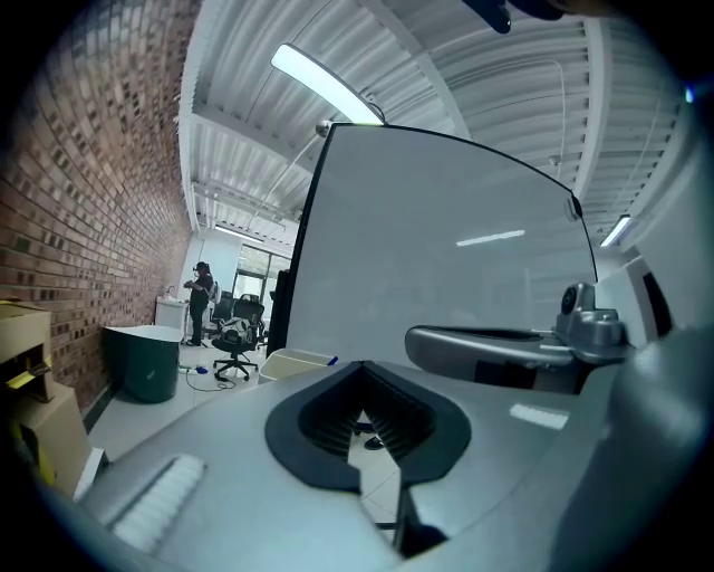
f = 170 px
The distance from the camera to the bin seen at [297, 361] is 28.3 cm.
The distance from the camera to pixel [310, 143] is 158.4 cm.
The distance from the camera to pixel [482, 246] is 37.3 cm.
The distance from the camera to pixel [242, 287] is 356.0 cm.
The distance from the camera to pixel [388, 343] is 33.2 cm.
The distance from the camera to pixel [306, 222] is 38.7 cm.
